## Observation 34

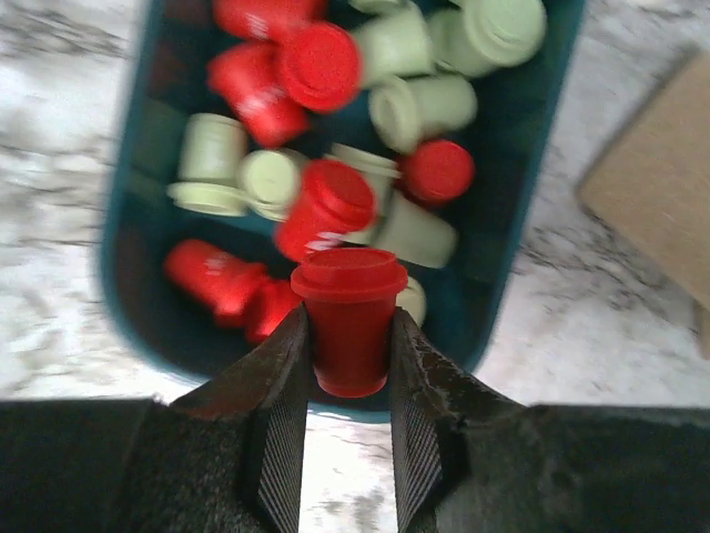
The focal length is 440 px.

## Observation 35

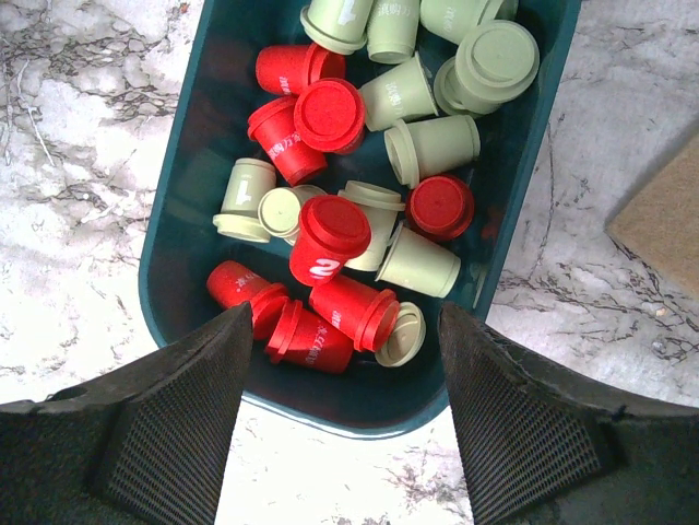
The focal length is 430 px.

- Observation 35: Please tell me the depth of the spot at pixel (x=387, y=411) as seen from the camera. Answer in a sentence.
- Measured from the camera, the spot at pixel (x=387, y=411) is 200 mm away.
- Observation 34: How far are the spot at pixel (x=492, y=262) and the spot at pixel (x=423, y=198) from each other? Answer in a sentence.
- The straight-line distance between the spot at pixel (x=492, y=262) and the spot at pixel (x=423, y=198) is 46 mm.
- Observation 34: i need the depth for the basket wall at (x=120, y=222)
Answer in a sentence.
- The z-distance from the camera to the basket wall at (x=120, y=222) is 170 mm.
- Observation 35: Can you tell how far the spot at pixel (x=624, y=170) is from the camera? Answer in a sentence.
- The spot at pixel (x=624, y=170) sits 226 mm from the camera.
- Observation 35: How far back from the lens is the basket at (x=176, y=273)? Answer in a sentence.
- Seen from the camera, the basket at (x=176, y=273) lies at a depth of 227 mm.
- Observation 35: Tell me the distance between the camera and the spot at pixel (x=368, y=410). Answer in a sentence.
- The camera sees the spot at pixel (x=368, y=410) at a depth of 204 mm.
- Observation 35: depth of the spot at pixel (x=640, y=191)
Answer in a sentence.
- The range from the camera to the spot at pixel (x=640, y=191) is 216 mm.
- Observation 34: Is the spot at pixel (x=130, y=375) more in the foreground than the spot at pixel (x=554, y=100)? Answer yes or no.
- no
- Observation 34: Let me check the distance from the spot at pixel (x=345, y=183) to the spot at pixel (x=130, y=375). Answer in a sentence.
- The actual distance between the spot at pixel (x=345, y=183) and the spot at pixel (x=130, y=375) is close to 163 mm.
